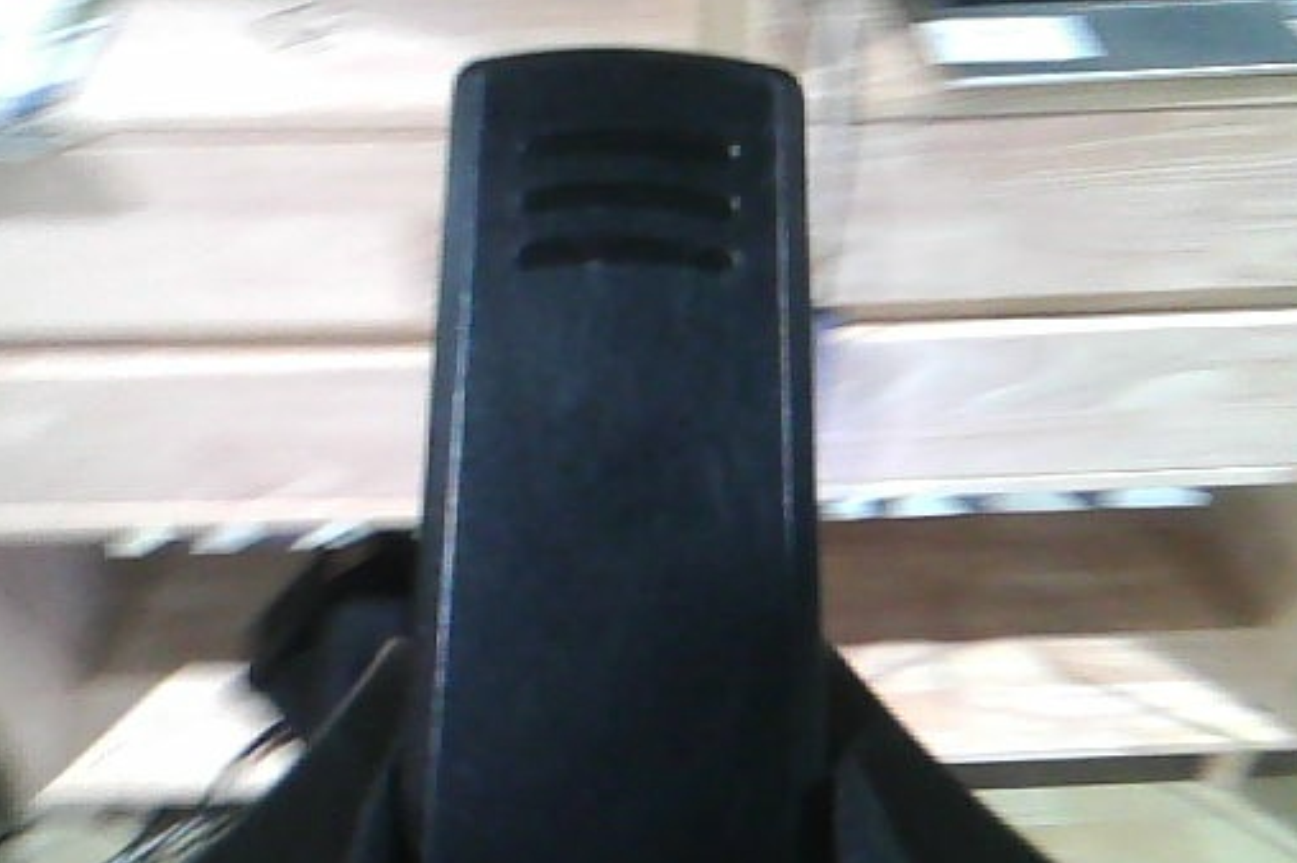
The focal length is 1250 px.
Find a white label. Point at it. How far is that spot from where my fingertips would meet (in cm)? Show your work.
Where the fingertips would meet: pixel (612, 720), depth: about 12.0 cm
White label: pixel (999, 39), depth: about 71.9 cm
Ahead = object depth - fingertip depth = 71.9 - 12.0 = 59.9 cm
Right of the fingertips: about 22.2 cm
Down from the fingertips: about -24.0 cm
Distance = sqrt(ahead^2 + right^2 + down^2) = sqrt(59.9^2 + 22.2^2 + (-24.0)^2) = 68.2 cm
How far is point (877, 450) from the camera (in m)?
0.757
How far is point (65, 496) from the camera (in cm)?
86.4
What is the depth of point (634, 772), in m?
0.095
